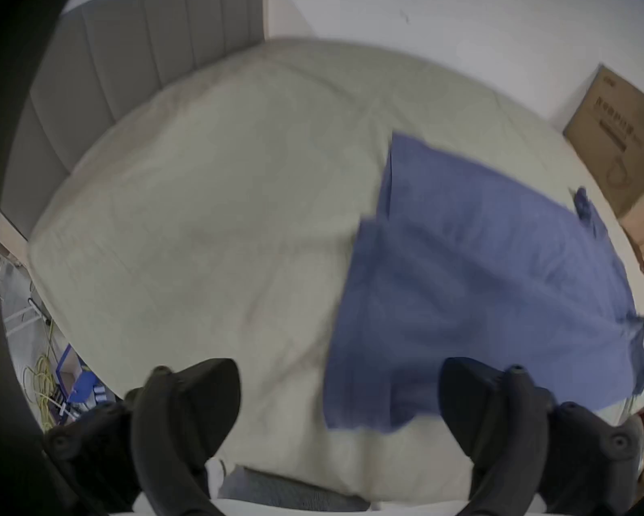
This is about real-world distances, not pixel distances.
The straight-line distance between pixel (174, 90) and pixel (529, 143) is 81.1 centimeters.
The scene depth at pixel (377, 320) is 16.0 centimeters.
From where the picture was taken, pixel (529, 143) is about 30.7 centimeters away.
